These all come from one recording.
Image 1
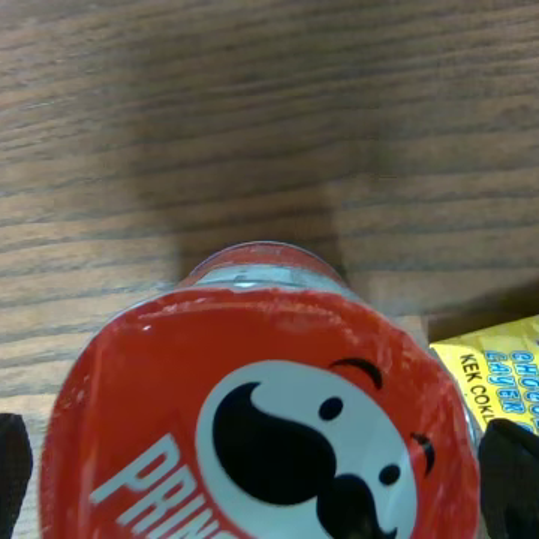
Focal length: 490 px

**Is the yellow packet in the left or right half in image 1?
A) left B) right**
B

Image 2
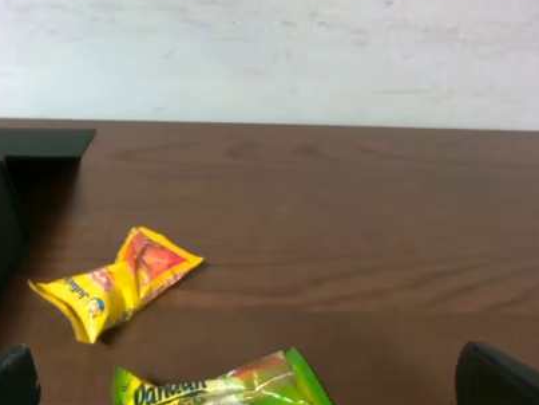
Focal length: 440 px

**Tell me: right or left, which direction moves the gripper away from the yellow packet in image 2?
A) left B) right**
B

